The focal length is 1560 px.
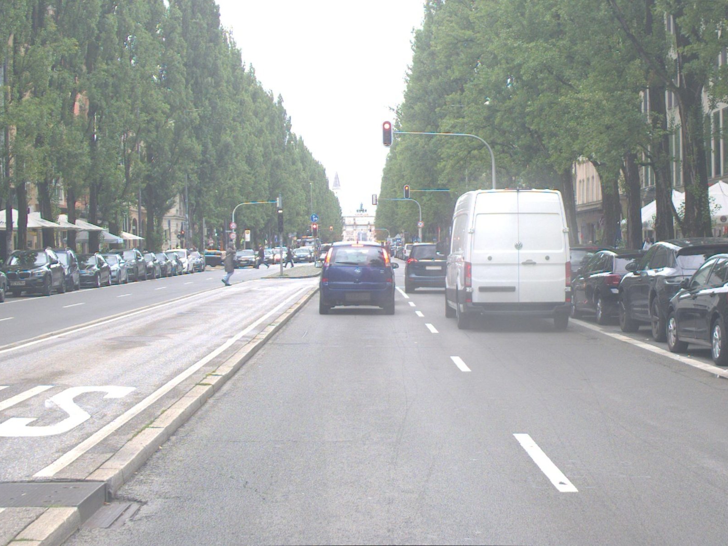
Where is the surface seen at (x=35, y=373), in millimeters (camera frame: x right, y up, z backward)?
(-3597, -1094, -17138)

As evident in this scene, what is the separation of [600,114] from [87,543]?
44.3m

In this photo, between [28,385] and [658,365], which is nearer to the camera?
[28,385]

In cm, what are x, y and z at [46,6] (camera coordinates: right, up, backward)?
(-1553, 1296, -7643)

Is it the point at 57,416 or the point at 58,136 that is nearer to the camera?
the point at 57,416

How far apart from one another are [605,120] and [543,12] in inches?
303

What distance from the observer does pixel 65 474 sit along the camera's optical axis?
9701 millimetres

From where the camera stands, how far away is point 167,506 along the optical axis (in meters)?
9.18

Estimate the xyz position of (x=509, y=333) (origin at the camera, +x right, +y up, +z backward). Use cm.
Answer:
(250, -103, -2679)

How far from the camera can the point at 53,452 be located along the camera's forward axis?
35.1 ft

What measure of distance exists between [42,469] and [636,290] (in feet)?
62.4

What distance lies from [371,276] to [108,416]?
69.7 feet

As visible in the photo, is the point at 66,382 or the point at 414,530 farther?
the point at 66,382

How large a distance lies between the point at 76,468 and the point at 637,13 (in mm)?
36811

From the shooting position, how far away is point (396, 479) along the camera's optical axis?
10.2 meters

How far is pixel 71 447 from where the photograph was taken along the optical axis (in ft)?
35.7

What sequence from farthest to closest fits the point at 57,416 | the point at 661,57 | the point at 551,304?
the point at 661,57 > the point at 551,304 > the point at 57,416

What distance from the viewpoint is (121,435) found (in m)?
11.7

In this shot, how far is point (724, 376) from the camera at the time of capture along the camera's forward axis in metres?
18.1

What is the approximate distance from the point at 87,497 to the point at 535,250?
1890 cm

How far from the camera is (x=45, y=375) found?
16802 mm

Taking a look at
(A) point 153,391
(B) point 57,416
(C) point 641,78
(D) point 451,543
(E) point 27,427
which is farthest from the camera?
(C) point 641,78

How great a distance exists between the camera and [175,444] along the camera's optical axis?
11.7 meters
